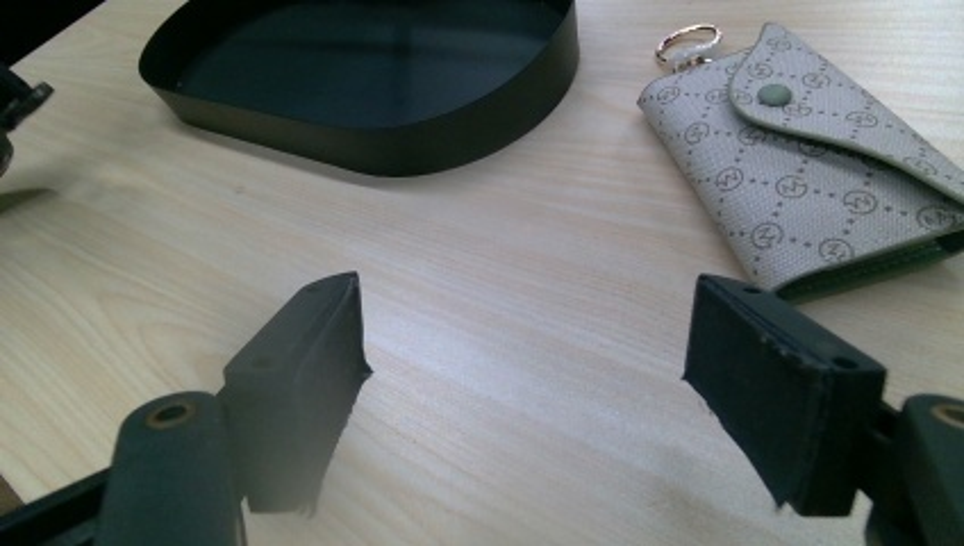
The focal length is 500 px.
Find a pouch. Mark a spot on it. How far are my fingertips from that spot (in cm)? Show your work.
Where the fingertips would meet: at (520, 301), depth: about 11.2 cm
Pouch: at (810, 160), depth: about 15.4 cm
Forward = object depth - fingertip depth = 15.4 - 11.2 = 4.2 cm
Right of the fingertips: about 9.5 cm
Down from the fingertips: about -4.2 cm
Total distance = sqrt(forward^2 + right^2 + down^2) = sqrt(4.2^2 + 9.5^2 + (-4.2)^2) = 11.2 cm
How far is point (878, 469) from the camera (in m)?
0.064
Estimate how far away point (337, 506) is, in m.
0.152
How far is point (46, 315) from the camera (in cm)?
23.8
